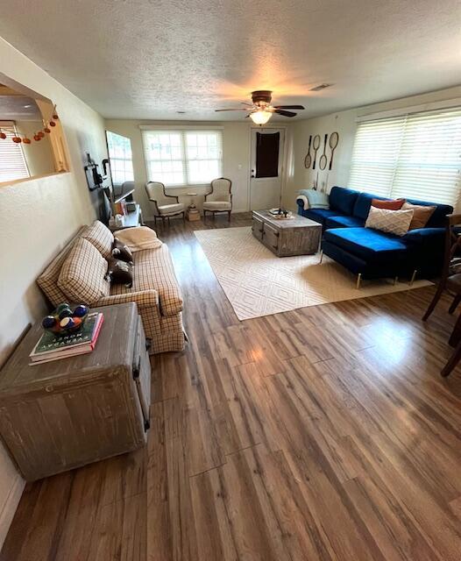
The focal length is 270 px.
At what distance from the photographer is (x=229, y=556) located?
111cm

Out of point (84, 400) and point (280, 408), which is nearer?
point (84, 400)

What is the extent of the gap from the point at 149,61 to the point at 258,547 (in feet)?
10.5

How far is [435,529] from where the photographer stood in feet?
3.87

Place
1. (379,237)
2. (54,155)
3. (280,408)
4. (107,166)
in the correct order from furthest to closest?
(107,166) → (379,237) → (54,155) → (280,408)

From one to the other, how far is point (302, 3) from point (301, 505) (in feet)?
8.17

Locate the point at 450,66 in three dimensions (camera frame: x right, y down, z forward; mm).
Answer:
(2010, -1954, 2438)

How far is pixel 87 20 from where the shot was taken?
1.52m

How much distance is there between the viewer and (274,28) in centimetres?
165

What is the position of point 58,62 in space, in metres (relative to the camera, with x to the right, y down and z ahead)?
(-1.42, -1.80, 2.21)

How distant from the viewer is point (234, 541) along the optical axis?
3.78ft

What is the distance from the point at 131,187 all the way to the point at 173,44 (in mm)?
3602

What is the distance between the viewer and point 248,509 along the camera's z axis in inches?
49.4

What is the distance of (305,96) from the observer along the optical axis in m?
3.73

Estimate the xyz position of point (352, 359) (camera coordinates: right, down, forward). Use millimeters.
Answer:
(992, 643, 2168)

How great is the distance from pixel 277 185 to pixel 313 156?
143 cm

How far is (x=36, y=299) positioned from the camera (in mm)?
1788

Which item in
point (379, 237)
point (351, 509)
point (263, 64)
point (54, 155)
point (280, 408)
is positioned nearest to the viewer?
point (351, 509)

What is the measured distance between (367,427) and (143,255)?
2650 millimetres

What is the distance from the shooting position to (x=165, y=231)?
578 cm

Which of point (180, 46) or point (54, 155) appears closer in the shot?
point (180, 46)

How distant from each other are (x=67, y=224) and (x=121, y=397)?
207cm

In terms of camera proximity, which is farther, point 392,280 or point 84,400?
point 392,280
